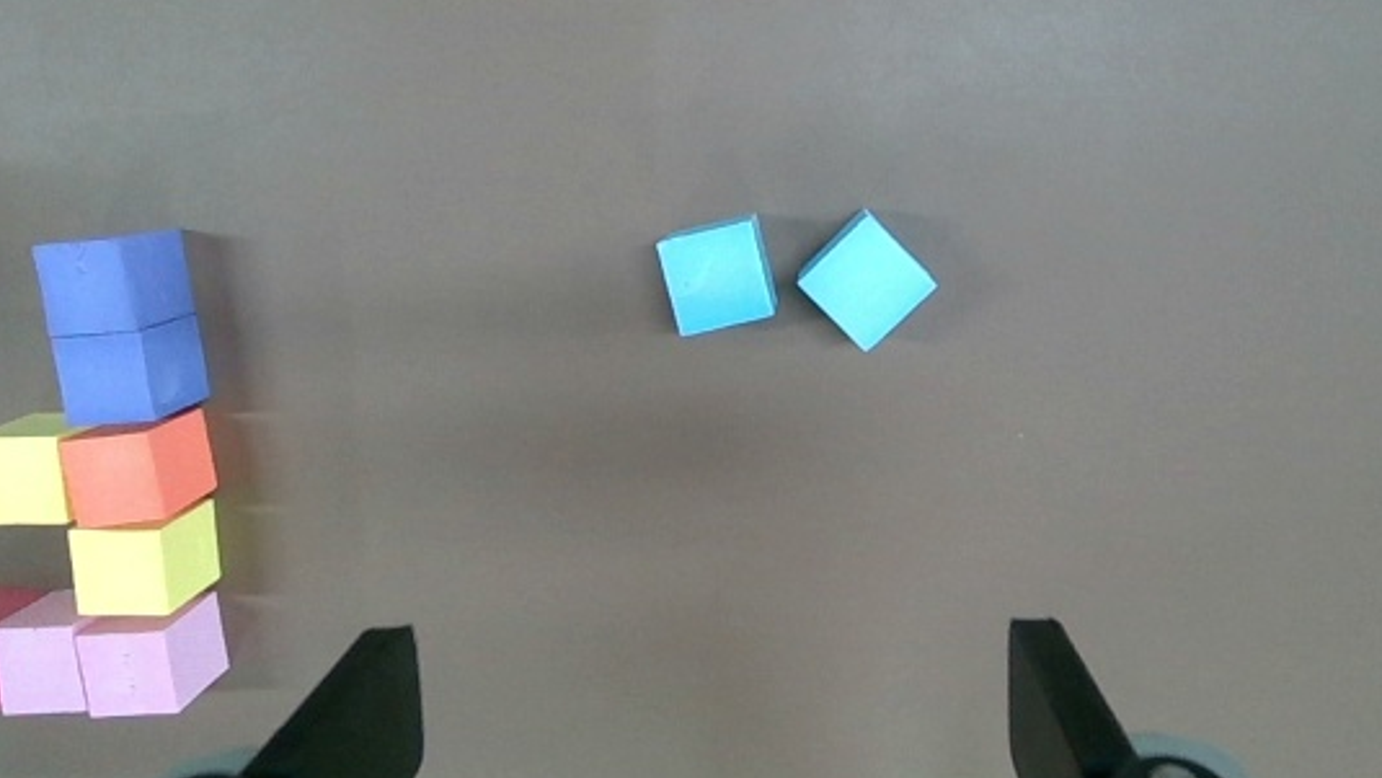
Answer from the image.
Q: Jaw opening for the light blue block seen at (864,277) (cm)? Roughly is fine.
A: About 6 cm.
Q: Give the depth of the purple block seen at (32,644) relative to the camera. I need it in cm. Roughly is fine.
A: About 66 cm.
Q: Camera distance of the light blue block seen at (864,277) (cm)? Roughly is fine.
A: About 61 cm.
Q: distance camera the orange block seen at (130,476)
I need it in cm. Roughly is fine.
A: About 65 cm.
